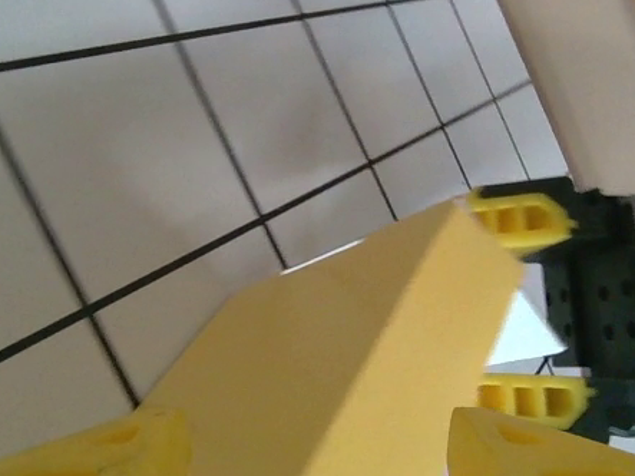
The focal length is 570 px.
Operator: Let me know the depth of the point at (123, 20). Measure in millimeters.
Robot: 260mm
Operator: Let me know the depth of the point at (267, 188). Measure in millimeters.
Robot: 296mm
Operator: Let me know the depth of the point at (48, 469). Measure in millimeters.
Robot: 71mm
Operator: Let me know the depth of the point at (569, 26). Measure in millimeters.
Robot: 558mm
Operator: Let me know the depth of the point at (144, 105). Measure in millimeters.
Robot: 257mm
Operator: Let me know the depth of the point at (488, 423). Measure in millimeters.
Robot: 83mm
